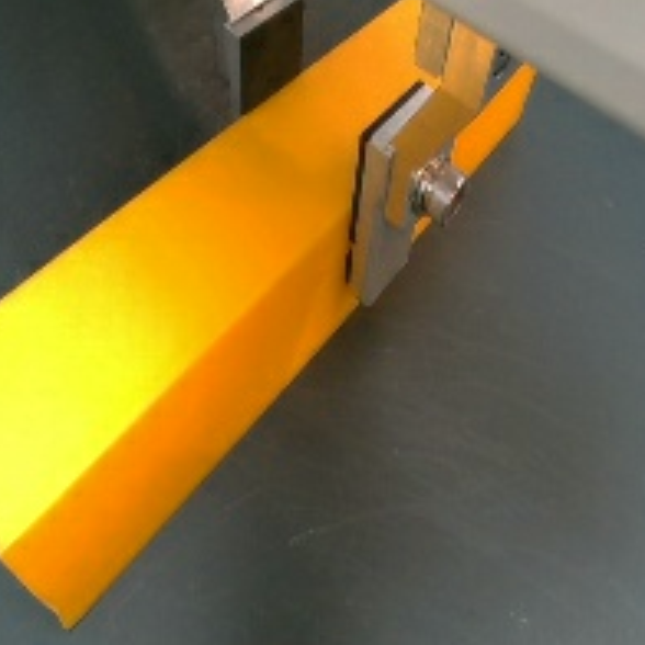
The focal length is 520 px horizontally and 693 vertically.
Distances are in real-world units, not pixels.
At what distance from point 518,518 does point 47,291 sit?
114 mm

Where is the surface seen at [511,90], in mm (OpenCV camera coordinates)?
(63, -59, 177)

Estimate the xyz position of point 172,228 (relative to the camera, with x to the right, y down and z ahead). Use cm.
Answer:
(-3.3, -1.6, 11.2)

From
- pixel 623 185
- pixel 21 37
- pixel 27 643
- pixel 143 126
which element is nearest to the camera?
pixel 27 643

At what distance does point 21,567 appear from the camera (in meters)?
0.082

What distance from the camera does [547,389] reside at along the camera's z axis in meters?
0.147

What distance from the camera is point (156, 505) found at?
0.366ft

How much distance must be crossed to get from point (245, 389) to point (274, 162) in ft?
0.139

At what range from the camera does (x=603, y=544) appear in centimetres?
12.7

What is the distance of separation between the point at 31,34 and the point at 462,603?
0.155 meters

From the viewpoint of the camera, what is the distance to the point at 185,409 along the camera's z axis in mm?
103

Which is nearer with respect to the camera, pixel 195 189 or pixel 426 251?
pixel 195 189

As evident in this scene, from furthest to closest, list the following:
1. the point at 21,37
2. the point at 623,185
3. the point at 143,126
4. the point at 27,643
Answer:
the point at 623,185 > the point at 143,126 > the point at 21,37 > the point at 27,643

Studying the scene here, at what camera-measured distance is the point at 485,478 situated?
5.20 inches

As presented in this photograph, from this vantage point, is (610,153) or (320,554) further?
(610,153)

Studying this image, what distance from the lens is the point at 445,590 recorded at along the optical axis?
0.388 ft

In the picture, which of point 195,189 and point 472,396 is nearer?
point 195,189

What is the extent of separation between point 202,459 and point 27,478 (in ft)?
0.141

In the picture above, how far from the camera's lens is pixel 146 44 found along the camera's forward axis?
0.155 m

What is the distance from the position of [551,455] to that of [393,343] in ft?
0.151

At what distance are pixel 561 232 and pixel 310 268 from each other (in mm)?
102

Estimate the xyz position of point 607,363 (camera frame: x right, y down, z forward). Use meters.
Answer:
(0.081, 0.009, 0.153)

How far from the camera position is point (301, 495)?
0.126 meters
